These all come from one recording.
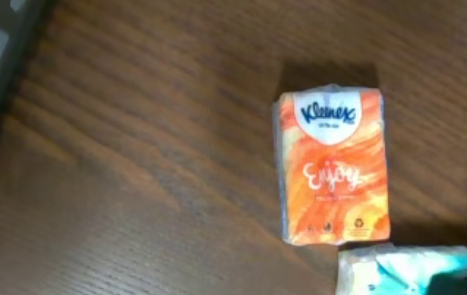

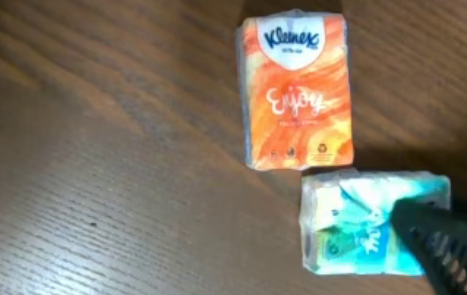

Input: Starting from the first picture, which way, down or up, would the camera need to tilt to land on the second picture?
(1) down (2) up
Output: 1
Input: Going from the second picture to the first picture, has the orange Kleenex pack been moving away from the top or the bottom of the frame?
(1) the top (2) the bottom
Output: 1
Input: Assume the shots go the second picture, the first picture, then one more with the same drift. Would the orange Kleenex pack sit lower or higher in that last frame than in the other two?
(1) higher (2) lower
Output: 2
